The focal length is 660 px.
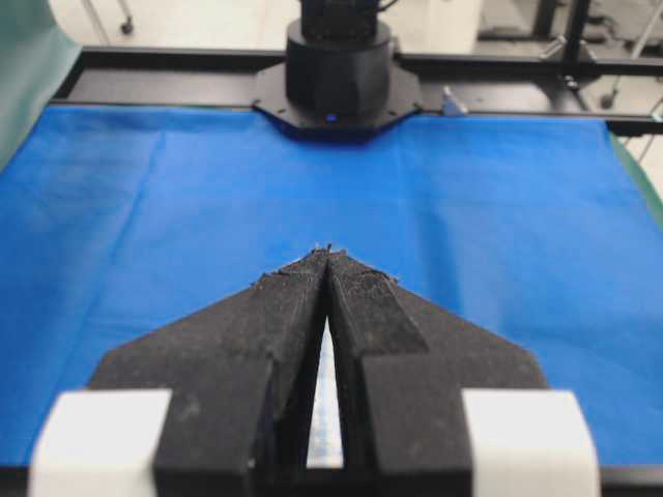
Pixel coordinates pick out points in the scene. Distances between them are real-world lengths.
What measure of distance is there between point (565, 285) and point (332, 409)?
0.265 m

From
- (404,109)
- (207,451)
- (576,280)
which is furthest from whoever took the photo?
(404,109)

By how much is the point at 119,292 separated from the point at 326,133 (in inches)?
13.00

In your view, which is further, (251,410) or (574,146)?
(574,146)

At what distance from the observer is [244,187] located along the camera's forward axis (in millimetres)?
714

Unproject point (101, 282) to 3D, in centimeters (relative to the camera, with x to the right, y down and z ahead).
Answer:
(-19.5, 3.4, 58.7)

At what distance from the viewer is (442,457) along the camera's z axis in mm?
76

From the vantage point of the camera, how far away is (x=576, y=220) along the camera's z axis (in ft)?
2.198

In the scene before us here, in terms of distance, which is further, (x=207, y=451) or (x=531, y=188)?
(x=531, y=188)

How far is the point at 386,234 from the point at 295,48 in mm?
274

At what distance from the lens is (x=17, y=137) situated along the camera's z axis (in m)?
0.774

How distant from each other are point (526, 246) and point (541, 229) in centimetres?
3.7

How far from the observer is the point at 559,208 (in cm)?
68.6

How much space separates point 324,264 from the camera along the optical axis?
0.151m

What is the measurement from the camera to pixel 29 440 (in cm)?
44.4

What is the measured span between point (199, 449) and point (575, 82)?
39.38 inches

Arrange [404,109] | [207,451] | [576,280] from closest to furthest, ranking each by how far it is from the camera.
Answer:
[207,451] → [576,280] → [404,109]

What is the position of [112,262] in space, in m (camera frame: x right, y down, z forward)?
(-0.192, 0.017, 0.610)

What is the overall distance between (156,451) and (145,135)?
0.775m

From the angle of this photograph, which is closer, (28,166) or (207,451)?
(207,451)

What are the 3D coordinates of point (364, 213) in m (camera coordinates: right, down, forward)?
(0.045, -0.031, 0.677)

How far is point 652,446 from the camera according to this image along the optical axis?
44.4 centimetres

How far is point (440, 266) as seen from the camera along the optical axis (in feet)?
1.989
